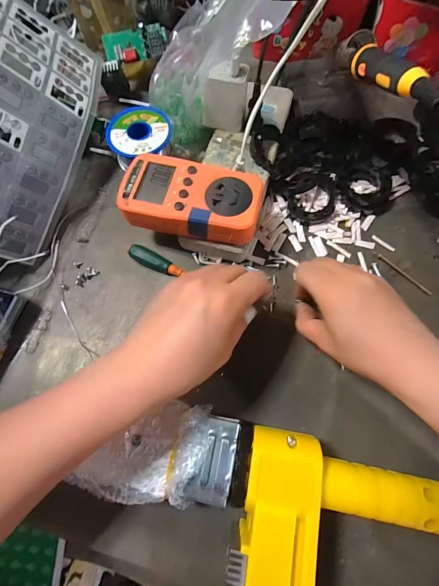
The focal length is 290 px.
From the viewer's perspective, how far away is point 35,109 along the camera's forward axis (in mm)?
279

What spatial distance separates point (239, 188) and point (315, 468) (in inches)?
9.02

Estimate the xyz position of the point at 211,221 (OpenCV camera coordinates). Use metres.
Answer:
(-0.007, -0.062, 0.255)

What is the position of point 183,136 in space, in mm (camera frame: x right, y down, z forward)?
(-42, -185, 346)

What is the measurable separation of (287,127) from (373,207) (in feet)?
0.45

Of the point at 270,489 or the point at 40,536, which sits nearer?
the point at 270,489

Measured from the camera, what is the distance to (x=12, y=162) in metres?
0.27

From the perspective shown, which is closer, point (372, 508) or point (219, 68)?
point (372, 508)

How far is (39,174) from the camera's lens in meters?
0.29

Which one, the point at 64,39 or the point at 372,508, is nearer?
the point at 372,508

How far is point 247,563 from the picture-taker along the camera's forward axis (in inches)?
7.53

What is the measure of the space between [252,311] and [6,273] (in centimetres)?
25.8

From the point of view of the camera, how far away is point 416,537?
0.23m

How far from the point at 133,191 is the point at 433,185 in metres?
0.33

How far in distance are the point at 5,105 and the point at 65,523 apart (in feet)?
1.20

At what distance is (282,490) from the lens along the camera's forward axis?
201 millimetres

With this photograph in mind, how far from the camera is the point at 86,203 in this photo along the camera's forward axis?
1.122 feet

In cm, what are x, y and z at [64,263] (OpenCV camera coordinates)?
(-16.8, -3.2, 31.7)

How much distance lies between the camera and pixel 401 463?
243mm

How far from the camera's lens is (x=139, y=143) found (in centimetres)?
29.3

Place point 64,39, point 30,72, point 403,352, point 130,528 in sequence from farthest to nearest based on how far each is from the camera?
point 64,39 → point 30,72 → point 130,528 → point 403,352

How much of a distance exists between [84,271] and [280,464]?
0.26 meters

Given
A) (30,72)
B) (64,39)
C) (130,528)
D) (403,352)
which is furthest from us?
(64,39)
